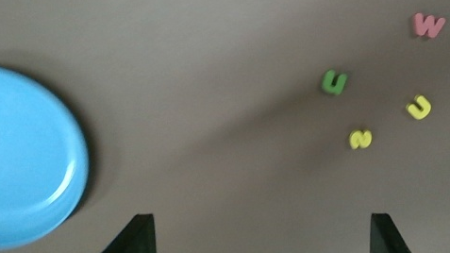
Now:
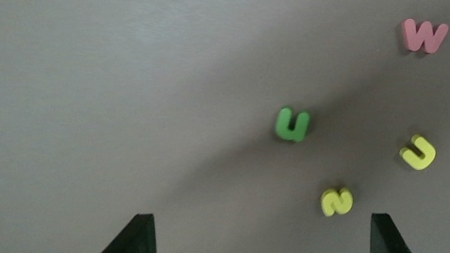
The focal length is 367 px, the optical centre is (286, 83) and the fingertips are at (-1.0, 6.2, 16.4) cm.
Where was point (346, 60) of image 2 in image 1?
[373, 39]
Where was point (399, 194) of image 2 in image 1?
[404, 137]
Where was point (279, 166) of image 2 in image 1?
[322, 111]
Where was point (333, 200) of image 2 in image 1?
[358, 137]
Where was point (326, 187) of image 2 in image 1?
[354, 128]
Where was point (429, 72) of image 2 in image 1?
[430, 51]
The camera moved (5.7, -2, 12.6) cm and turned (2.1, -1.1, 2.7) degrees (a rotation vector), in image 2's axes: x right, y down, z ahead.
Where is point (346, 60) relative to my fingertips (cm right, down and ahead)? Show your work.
In image 1: (373, 39)
Lens distortion: small
Corrected for the turn = (373, 39) rotated by (-2.1, 1.1, -2.7) degrees = (378, 48)
Disparity in x = 378 - 346 = 32 px
Pixels from centre = 378 - 286 = 92 px
Depth = (focal length * move right - pixels from centre * move ahead) / disparity = (367 * 5.7 - 92 * 12.6) / 32 = (2091.9 - 1159.2) / 32 = 932.7 / 32 = 29.1 cm
Right of the camera = (x - centre x) * depth / focal length = (346 - 286) * 29.1 / 367 = 4.8 cm
Down from the camera = (y - centre y) * depth / focal length = (60 - 83) * 29.1 / 367 = -1.8 cm
From the fingertips = (right, down, depth) - fingertips = (4.8, -1.8, 29.1) - (-1.0, 6.2, 16.4) = (5.8, -8.0, 12.7) cm
Would the fingertips close on that exact spot? no
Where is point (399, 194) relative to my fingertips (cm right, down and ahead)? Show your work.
In image 1: (404, 137)
Lens distortion: small
Corrected for the turn = (404, 137) rotated by (-2.1, 1.1, -2.7) degrees = (415, 145)
Disparity in y = 145 - 194 = -49 px
Pixels from centre = 145 - 83 = 62 px
Depth = (focal length * move down - pixels from centre * move ahead) / disparity = (367 * (-2) - 62 * 12.6) / (-49) = (-734 - 781.2) / (-49) = -1515.2 / (-49) = 30.9 cm
Right of the camera = (x - centre x) * depth / focal length = (399 - 286) * 30.9 / 367 = 9.5 cm
Down from the camera = (y - centre y) * depth / focal length = (194 - 83) * 30.9 / 367 = 9.3 cm
From the fingertips = (right, down, depth) - fingertips = (9.5, 9.3, 30.9) - (-1.0, 6.2, 16.4) = (10.5, 3.1, 14.5) cm
Would the fingertips close on that exact spot? no
